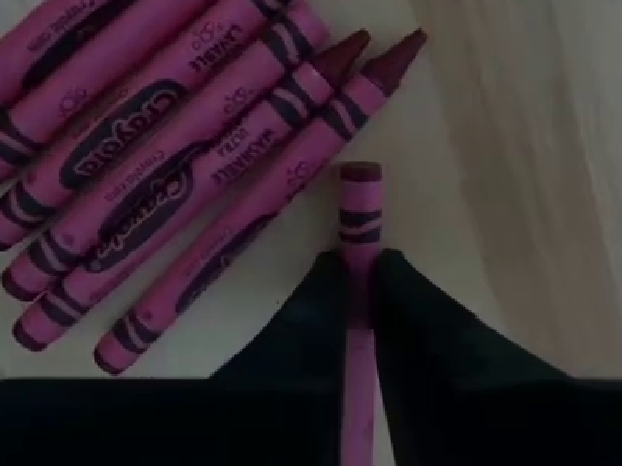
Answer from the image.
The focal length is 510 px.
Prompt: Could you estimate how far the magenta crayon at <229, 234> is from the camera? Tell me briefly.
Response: The distance from the camera to the magenta crayon at <229, 234> is 0.096 m.

